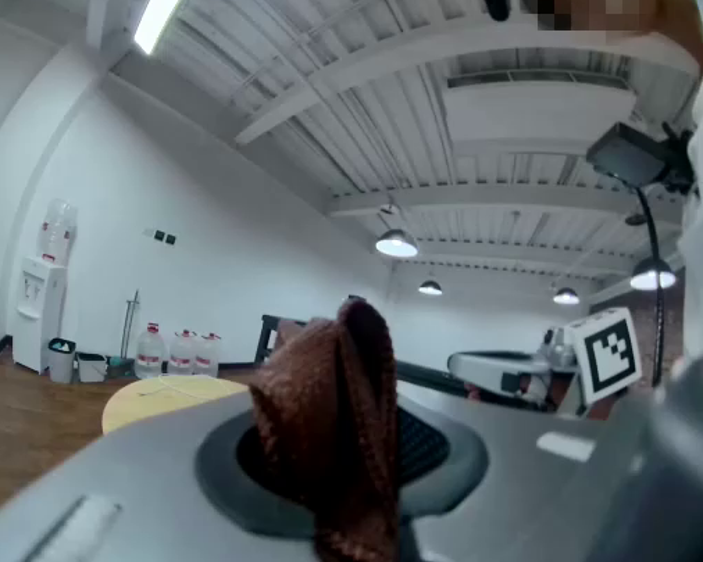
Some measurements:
The distance from the camera to the table seen at (171, 398) is 0.4 m.
In camera coordinates, the spot at pixel (316, 185) has a depth of 2.9 m.
The depth of the spot at pixel (489, 219) is 2.8 m.
Relative to the spot at pixel (317, 258), the spot at pixel (389, 285) is further back by 2.3 m.
The camera's distance to the spot at pixel (481, 118) comes out to 1.1 m.
